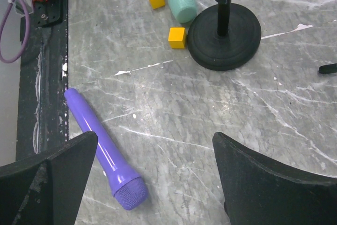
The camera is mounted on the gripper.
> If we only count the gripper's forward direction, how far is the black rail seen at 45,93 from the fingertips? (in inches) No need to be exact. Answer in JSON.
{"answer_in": 8}
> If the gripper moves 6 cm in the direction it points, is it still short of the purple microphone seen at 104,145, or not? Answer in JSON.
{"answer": true}
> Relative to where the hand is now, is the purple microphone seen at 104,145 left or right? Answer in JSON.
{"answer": "left"}
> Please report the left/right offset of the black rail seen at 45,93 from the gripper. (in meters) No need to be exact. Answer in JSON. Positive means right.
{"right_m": -0.23}
